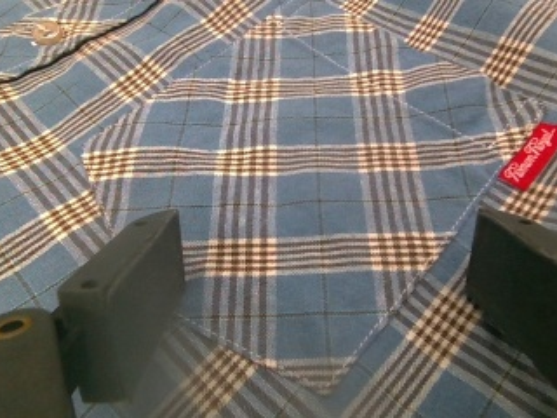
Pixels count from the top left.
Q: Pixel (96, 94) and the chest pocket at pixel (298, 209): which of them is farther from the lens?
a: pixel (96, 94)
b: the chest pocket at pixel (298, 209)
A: a
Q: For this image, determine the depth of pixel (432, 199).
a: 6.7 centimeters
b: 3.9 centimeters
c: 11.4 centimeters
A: c
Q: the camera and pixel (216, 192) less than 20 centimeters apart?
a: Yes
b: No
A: a
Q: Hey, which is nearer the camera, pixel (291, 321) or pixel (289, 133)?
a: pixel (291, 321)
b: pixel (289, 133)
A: a
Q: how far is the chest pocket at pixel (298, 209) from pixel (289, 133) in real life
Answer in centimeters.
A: 2.9 centimeters
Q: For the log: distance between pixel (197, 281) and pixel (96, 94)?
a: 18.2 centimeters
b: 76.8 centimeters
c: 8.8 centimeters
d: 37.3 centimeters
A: c
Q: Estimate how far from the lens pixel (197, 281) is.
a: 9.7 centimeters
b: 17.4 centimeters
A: a
